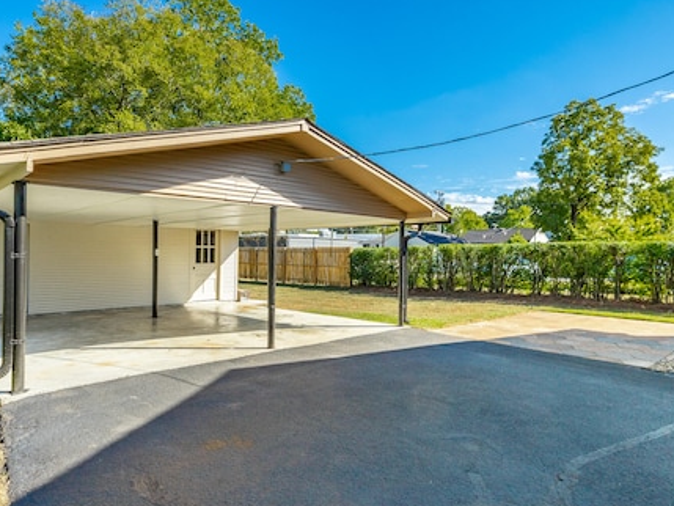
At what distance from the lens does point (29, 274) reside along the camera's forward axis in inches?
420

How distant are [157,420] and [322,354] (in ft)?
9.85

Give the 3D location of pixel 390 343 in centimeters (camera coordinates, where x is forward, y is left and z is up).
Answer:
(780, -93, -154)

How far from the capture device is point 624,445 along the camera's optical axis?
3647mm

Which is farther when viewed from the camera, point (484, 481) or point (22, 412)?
point (22, 412)

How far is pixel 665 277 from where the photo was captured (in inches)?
482

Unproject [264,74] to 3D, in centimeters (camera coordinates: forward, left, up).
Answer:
(2240, 347, 868)

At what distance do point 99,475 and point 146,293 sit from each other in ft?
33.2

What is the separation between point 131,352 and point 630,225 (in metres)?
17.7

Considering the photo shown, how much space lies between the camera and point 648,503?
278 cm

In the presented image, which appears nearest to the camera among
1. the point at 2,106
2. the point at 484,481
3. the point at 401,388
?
the point at 484,481

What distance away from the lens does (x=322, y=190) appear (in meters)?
8.13

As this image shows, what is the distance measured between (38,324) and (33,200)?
3.67m

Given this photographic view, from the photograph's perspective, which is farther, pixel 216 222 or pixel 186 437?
pixel 216 222

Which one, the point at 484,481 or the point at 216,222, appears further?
the point at 216,222

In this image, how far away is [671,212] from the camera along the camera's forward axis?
77.3ft

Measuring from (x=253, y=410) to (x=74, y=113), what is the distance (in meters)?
19.2

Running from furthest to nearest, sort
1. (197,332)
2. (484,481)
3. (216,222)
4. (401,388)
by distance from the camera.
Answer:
1. (216,222)
2. (197,332)
3. (401,388)
4. (484,481)

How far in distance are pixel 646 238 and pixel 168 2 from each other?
23914 mm

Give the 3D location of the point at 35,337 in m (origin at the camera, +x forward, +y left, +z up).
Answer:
(8.22, 5.22, -1.46)

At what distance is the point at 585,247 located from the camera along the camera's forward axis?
13565 millimetres

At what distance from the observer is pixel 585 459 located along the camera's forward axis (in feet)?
11.2

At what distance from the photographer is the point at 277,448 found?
3.66 meters
